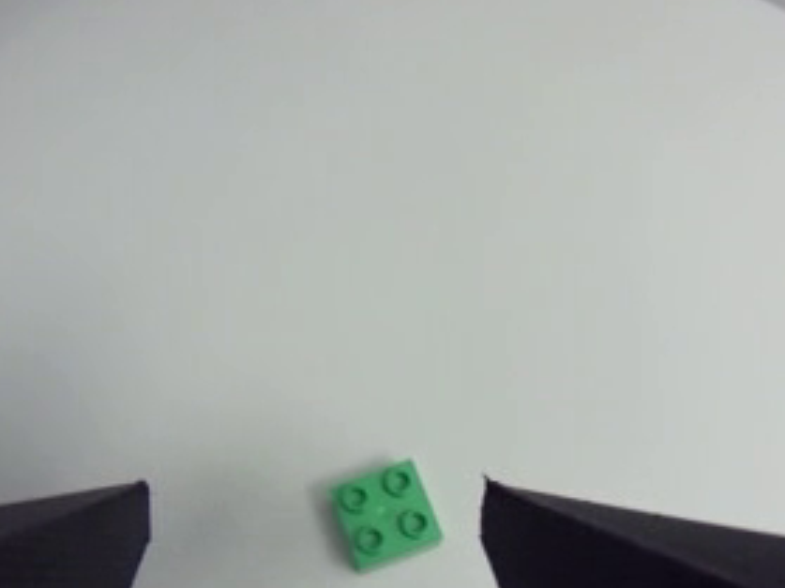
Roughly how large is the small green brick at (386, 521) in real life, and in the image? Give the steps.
Physical size: about 3.2 cm
Edge pixels: (369, 473), (400, 558)
Apparent size = sqrt((400 - 369)^2 + (558 - 473)^2) = 90 px
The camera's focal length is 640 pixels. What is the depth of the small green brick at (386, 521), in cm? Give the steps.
Depth = focal length * physical size / apparent size = 640 * 3.2 / 90 = 22.8 cm
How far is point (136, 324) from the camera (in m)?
0.29
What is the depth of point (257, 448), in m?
0.25
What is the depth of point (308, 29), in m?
0.38
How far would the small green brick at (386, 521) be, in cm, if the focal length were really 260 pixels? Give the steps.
Depth = focal length * physical size / apparent size = 260 * 3.2 / 90 = 9.2 cm
